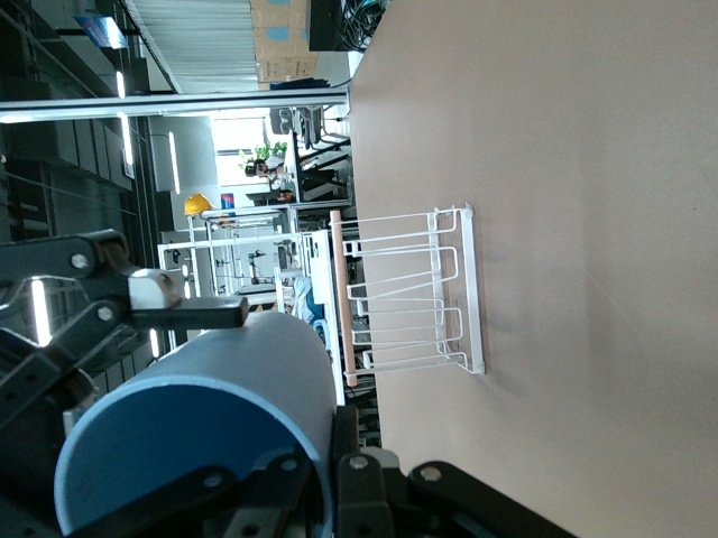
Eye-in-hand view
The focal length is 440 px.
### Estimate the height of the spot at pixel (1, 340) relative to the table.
It's 40.4 cm up.

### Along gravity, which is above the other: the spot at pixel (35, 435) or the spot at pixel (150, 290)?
It's the spot at pixel (35, 435).

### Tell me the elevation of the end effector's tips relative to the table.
The tips are 25.5 cm up.

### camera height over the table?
It's 26.9 cm up.

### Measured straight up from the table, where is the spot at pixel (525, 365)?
Its height is 0.0 cm.

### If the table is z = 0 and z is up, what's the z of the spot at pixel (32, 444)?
It's 37.1 cm up.

